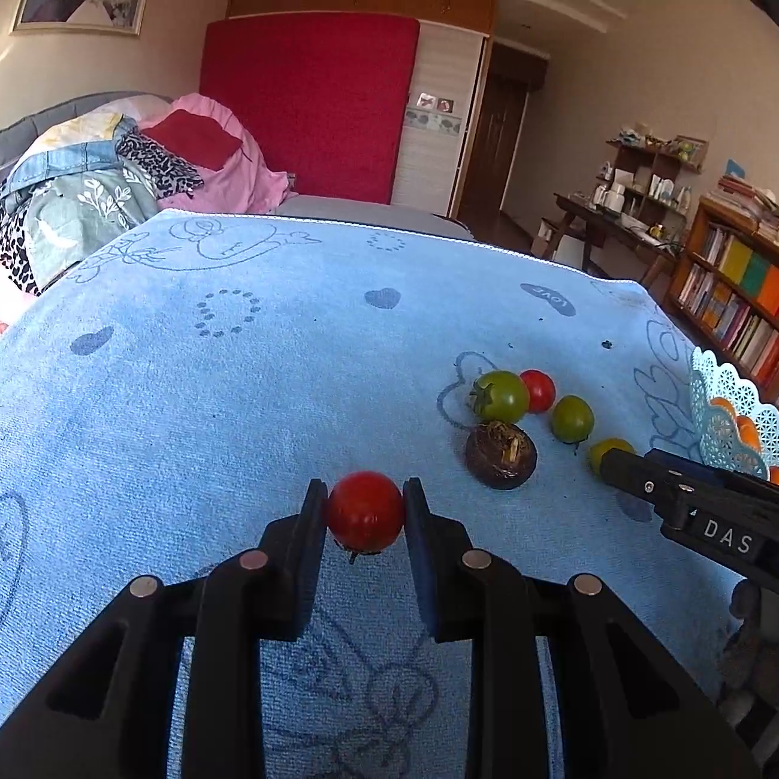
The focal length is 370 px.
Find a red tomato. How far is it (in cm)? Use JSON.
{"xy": [366, 511], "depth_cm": 10.6}
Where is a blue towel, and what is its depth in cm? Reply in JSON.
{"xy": [189, 390], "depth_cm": 19.2}
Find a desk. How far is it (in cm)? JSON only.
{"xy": [615, 222], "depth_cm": 151.0}
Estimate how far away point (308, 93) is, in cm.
214.8
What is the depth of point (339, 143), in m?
2.409
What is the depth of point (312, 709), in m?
0.093
